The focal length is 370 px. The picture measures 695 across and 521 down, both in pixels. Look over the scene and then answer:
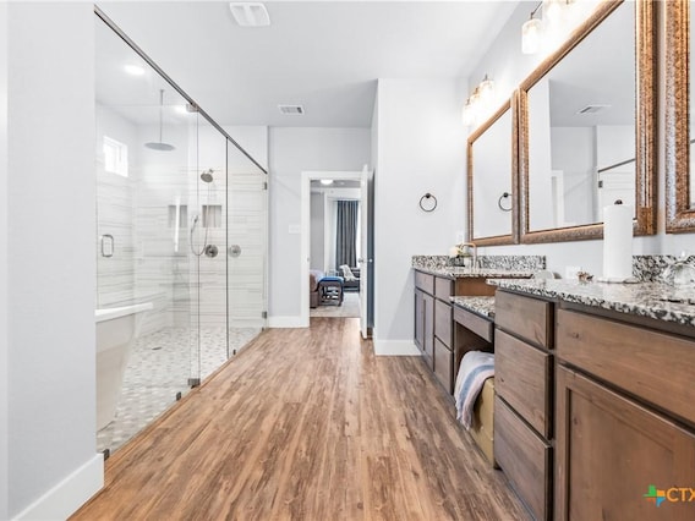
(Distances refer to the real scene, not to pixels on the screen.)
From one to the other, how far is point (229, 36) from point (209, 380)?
2.63 meters

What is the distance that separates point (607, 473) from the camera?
0.83m

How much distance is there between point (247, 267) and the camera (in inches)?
157

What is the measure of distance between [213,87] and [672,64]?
3669 millimetres

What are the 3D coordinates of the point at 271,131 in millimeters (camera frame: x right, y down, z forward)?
(-993, -1688, 4830)

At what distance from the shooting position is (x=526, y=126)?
7.63 feet

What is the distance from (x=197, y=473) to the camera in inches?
62.9

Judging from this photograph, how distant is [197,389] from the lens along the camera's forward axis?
2.60 m

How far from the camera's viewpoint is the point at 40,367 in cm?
125

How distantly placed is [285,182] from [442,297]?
3049 millimetres

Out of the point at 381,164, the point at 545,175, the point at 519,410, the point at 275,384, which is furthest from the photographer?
the point at 381,164

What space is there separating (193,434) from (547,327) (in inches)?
70.8

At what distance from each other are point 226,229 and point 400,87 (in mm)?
2145

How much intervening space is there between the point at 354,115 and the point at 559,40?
2737 mm

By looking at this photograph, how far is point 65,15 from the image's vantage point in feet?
4.47

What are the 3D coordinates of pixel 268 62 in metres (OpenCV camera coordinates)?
(-0.68, -1.72, 3.22)

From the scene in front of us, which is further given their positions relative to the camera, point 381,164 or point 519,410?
point 381,164

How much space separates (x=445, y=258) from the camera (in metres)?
3.51

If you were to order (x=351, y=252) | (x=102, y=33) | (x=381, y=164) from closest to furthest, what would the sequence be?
(x=102, y=33) < (x=381, y=164) < (x=351, y=252)

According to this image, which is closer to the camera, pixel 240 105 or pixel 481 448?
pixel 481 448

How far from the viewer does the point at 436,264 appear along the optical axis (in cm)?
350

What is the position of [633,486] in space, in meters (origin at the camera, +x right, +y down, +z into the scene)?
(0.60, 0.47, 0.75)

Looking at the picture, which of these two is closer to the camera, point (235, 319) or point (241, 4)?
point (241, 4)
